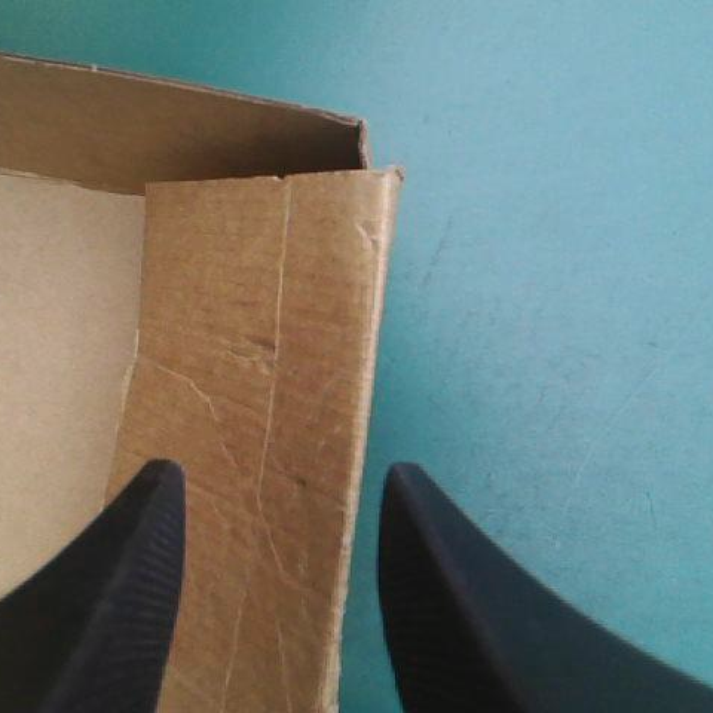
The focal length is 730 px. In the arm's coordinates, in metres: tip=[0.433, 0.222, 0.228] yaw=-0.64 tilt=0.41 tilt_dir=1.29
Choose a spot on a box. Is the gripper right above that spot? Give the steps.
Box: pixel (77, 274)
Where the gripper would land: (308, 468)
Error right in the image: about -0.098 m
Error up in the image: about 0.052 m
Image right, in the arm's axes = (cos(yaw), sin(yaw)) = (cos(-0.64), sin(-0.64)) = (0.802, -0.597)
Image up, in the arm's axes = (-sin(yaw), cos(yaw)) = (0.597, 0.802)
Move = error right * image right + error up * image up = -0.098 * (0.802, -0.597) + 0.052 * (0.597, 0.802) = (-0.048, 0.100) m
New position = tip + move = (0.433, 0.222) + (-0.048, 0.100) = (0.385, 0.322) m
Distance to move = sqrt((-0.048)^2 + 0.100^2) = 0.111 m
Lined up (within 0.02 m)? 0.111 >= 0.02, so no
